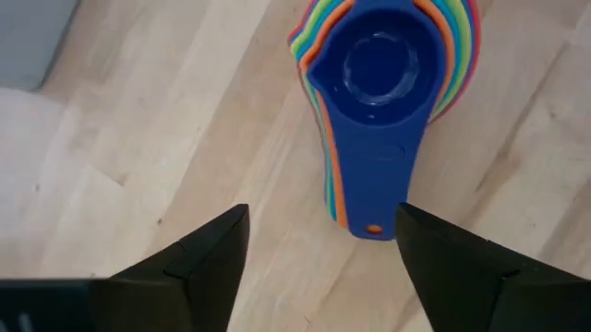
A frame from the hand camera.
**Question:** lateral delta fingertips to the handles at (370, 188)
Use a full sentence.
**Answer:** With respect to the gripper tips, the lateral displacement of the handles at (370, 188) is 3 cm right.

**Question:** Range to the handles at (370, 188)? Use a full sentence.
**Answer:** The handles at (370, 188) has a depth from the camera of 16 cm.

